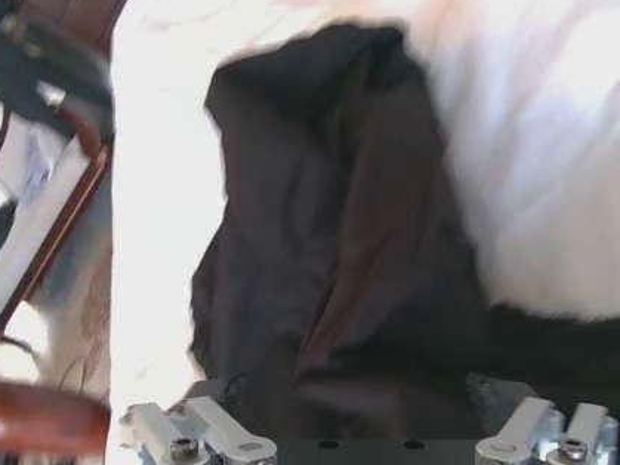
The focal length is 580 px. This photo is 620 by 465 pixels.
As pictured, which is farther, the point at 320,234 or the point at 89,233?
the point at 89,233

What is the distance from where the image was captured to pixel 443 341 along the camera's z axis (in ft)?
0.88

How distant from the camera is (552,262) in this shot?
0.30m

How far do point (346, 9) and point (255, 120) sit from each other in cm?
28.4

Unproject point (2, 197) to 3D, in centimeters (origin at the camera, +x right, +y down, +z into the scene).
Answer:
(-200.1, -22.4, 383.7)

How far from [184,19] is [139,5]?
438mm

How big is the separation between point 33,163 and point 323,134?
3227 millimetres

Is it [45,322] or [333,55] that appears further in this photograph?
[45,322]

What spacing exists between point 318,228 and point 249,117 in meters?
0.08

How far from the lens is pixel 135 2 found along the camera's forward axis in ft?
4.78

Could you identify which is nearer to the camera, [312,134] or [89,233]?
[312,134]

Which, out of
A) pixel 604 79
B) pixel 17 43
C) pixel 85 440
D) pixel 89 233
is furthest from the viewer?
pixel 89 233

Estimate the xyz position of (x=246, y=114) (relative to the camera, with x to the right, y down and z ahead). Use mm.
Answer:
(-38, -71, 354)

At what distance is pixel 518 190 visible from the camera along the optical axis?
1.115 feet

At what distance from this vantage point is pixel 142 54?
122.8cm

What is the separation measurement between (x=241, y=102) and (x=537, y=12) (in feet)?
0.66

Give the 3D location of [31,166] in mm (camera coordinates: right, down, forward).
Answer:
(-1520, -358, 3230)

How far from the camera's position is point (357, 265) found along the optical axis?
0.28 meters

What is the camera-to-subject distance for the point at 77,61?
2.96 meters

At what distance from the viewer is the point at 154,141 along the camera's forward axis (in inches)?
35.72

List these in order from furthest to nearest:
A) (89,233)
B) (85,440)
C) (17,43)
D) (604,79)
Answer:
(89,233) > (17,43) > (85,440) > (604,79)

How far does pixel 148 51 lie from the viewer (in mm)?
1191

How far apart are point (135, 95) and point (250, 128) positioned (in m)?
0.88
